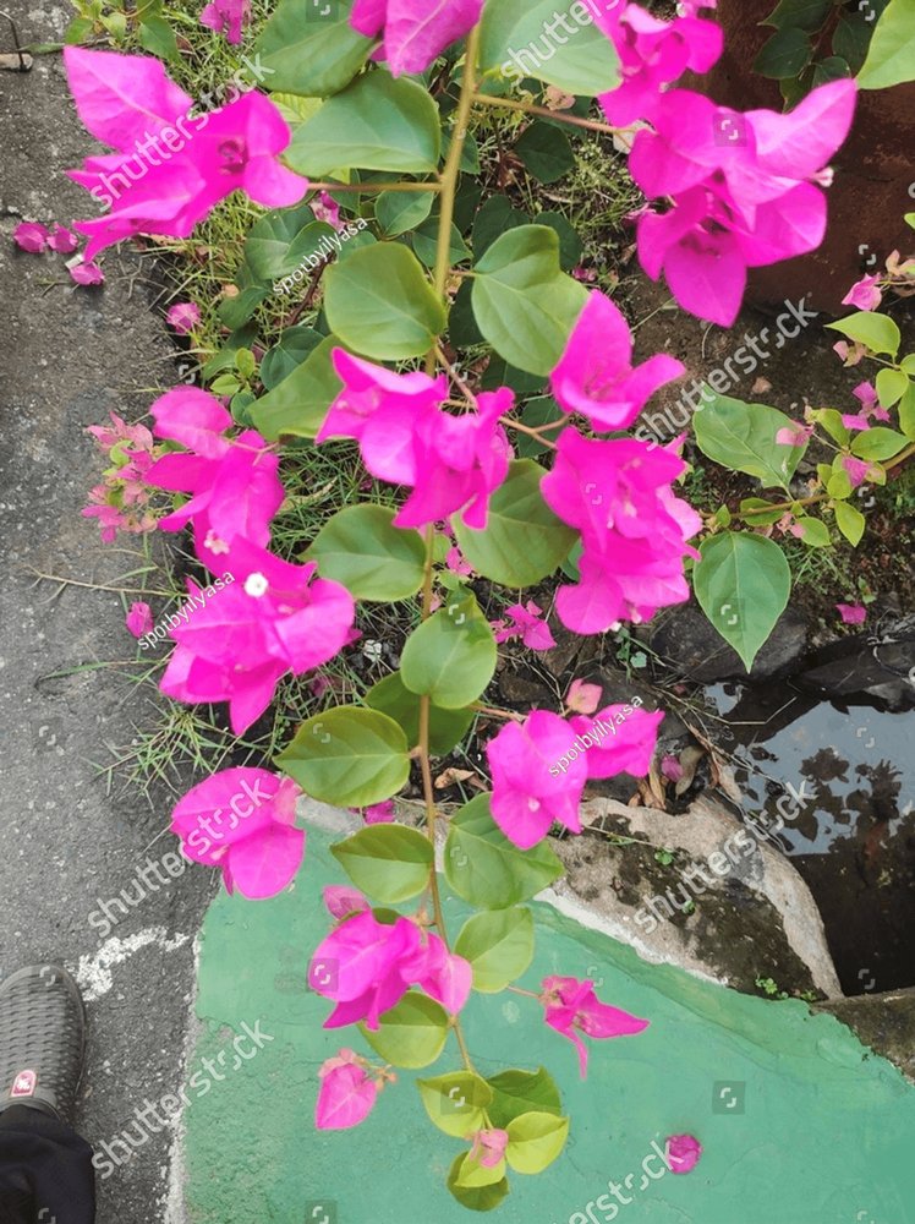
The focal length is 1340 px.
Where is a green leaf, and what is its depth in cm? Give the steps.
Position in the image: (371, 130)
Edges: (286, 149), (438, 115)
Size in pixels = √((438 − 286)² + (149 − 115)²) = 156 px
Real size ≈ 4.9 cm
Depth = focal length × real size ÷ size in pixels = 1340 × 4.9 ÷ 156 = 42.1 cm
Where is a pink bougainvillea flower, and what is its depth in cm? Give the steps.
Position in the image: (179, 149)
Edges: (81, 118), (303, 191)
Size in pixels = √((303 − 81)² + (191 − 118)²) = 234 px
Real size ≈ 6.9 cm
Depth = focal length × real size ÷ size in pixels = 1340 × 6.9 ÷ 234 = 39.5 cm
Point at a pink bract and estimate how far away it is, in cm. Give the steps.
Position in the image: (242, 829)
Edges: (195, 786), (294, 875)
Size in pixels = √((294 − 195)² + (875 − 786)²) = 133 px
Real size ≈ 4.9 cm
Depth = focal length × real size ÷ size in pixels = 1340 × 4.9 ÷ 133 = 49.4 cm
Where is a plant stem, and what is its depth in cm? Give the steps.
Position in the image: (546, 111)
Edges: (474, 96), (618, 131)
Size in pixels = √((618 − 474)² + (131 − 96)²) = 148 px
Real size ≈ 4.8 cm
Depth = focal length × real size ÷ size in pixels = 1340 × 4.8 ÷ 148 = 43.5 cm
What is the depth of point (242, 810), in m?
0.493
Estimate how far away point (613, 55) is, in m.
0.398
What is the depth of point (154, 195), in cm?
38.7
